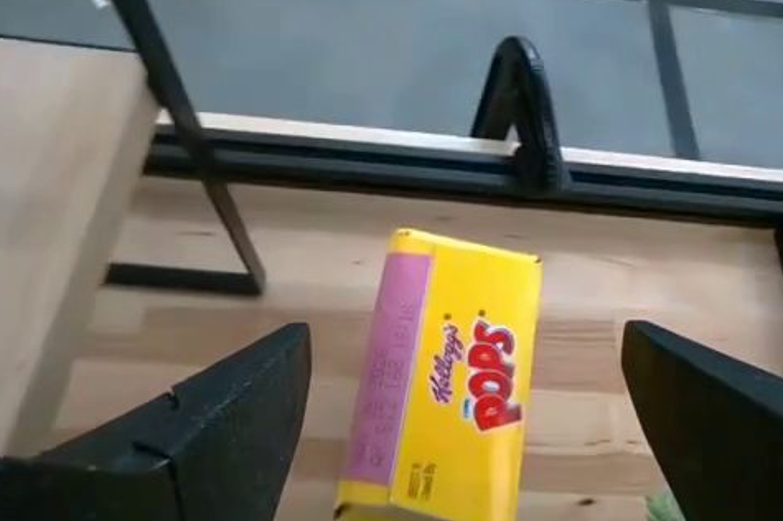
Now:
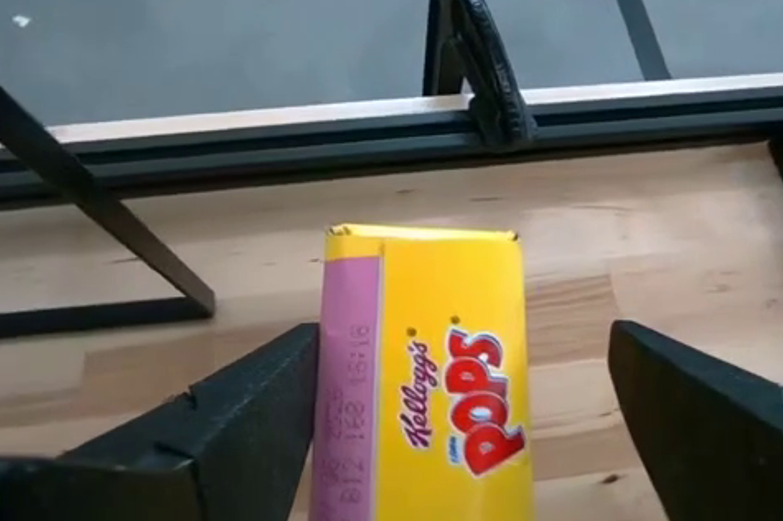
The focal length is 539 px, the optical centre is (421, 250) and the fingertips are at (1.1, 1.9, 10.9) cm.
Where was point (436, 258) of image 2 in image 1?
[474, 264]
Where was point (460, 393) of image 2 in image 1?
[478, 368]
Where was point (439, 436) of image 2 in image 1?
[457, 396]
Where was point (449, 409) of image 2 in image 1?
[467, 378]
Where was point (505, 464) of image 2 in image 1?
[503, 427]
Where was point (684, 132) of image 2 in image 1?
[699, 208]
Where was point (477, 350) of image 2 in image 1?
[495, 339]
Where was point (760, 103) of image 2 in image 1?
[771, 194]
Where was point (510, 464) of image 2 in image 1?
[507, 428]
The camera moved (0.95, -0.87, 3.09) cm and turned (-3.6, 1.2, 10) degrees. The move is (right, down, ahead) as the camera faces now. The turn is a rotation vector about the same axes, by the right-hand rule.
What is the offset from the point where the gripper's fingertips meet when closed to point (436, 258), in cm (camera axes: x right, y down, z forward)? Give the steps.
Match in image 1: (474, 264)
Lens distortion: small
With the camera's turn undone = (474, 264) rotated by (3.6, -1.2, -10) degrees = (461, 222)
Shift in y = 222 - 258 = -36 px
Pixels from centre = 222 - 250 = -28 px
Depth = (focal length · move down - pixels from centre · move ahead) / shift = (539 · (-0.87) - (-28) · 3.09) / (-36) = (-468.93 - (-86.52)) / (-36) = -382.41 / (-36) = 10.6 cm
Right of the camera = (x - centre x) · depth / focal length = (436 - 421) · 10.6 / 539 = 0.3 cm
Down from the camera = (y - centre y) · depth / focal length = (258 - 250) · 10.6 / 539 = 0.2 cm
Offset = (right, down, depth) - fingertips = (0.3, 0.2, 10.6) - (1.1, 1.9, 10.9) = (-0.8, -1.7, -0.3) cm
Between the fingers? maybe
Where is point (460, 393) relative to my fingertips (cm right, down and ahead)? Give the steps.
Match in image 1: (478, 368)
Lens distortion: small
With the camera's turn undone = (478, 368) rotated by (3.6, -1.2, -10) degrees = (483, 322)
Shift in y = 322 - 393 = -71 px
Pixels from centre = 322 - 250 = 72 px
Depth = (focal length · move down - pixels from centre · move ahead) / shift = (539 · (-0.87) - 72 · 3.09) / (-71) = (-468.93 - 222.48) / (-71) = -691.41 / (-71) = 9.7 cm
Right of the camera = (x - centre x) · depth / focal length = (460 - 421) · 9.7 / 539 = 0.7 cm
Down from the camera = (y - centre y) · depth / focal length = (393 - 250) · 9.7 / 539 = 2.6 cm
Offset = (right, down, depth) - fingertips = (0.7, 2.6, 9.7) - (1.1, 1.9, 10.9) = (-0.4, 0.7, -1.2) cm
Between the fingers? yes
